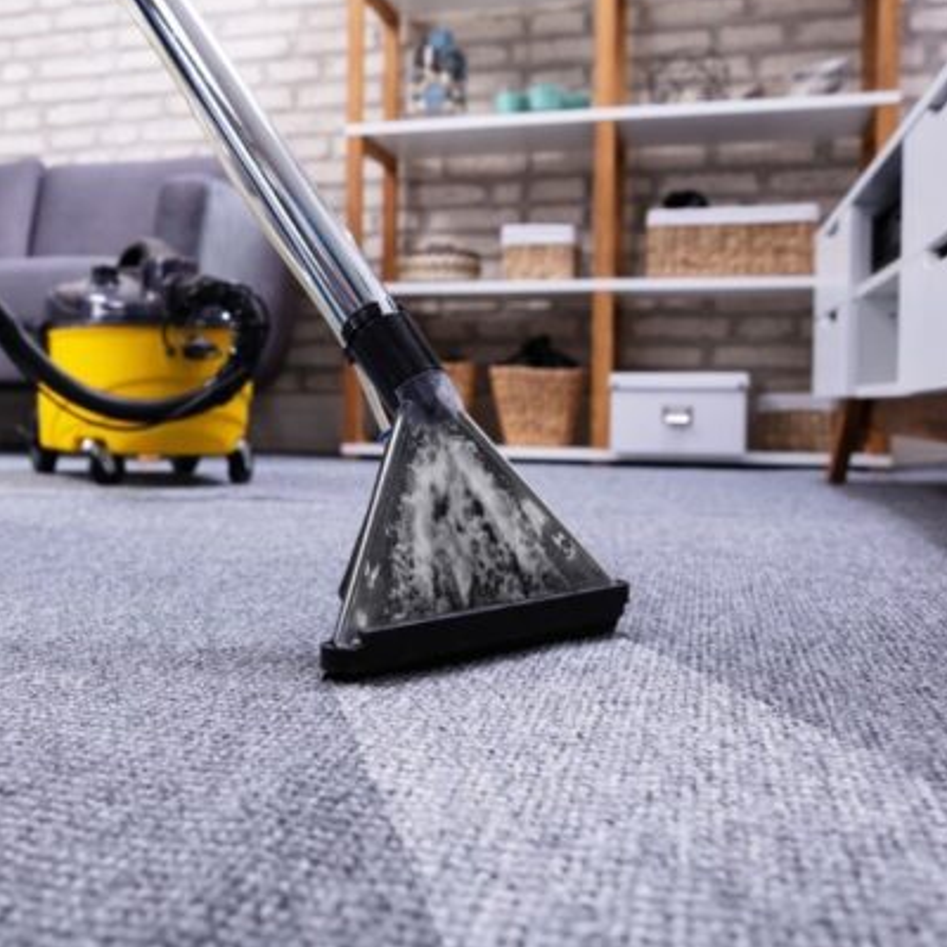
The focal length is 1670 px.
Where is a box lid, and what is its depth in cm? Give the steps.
Pixel: (737, 216)
Opposite edges: (649, 218), (820, 214)
Span in pixels = √((820 − 649)² + (218 − 214)²) = 171 px
Real span ≈ 35.3 cm
Depth = focal length × real span ÷ span in pixels = 1670 × 35.3 ÷ 171 = 344.7 cm
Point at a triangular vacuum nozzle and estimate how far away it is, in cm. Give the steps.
Pixel: (460, 552)
Opposite edges: (398, 396), (498, 652)
Span in pixels = √((498 − 398)² + (652 − 396)²) = 275 px
Real span ≈ 24.8 cm
Depth = focal length × real span ÷ span in pixels = 1670 × 24.8 ÷ 275 = 150.6 cm
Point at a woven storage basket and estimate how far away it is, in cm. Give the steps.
Pixel: (732, 242)
Opposite edges: (649, 245), (813, 240)
Span in pixels = √((813 − 649)² + (245 − 240)²) = 164 px
Real span ≈ 34.2 cm
Depth = focal length × real span ÷ span in pixels = 1670 × 34.2 ÷ 164 = 348.3 cm
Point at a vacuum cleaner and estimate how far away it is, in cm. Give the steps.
Pixel: (147, 361)
Opposite edges: (91, 474), (197, 268)
Span in pixels = √((197 − 91)² + (474 − 268)²) = 232 px
Real span ≈ 38.6 cm
Depth = focal length × real span ÷ span in pixels = 1670 × 38.6 ÷ 232 = 277.9 cm
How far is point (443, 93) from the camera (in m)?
3.859
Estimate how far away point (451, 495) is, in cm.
151.9
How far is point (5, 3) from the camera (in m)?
4.614
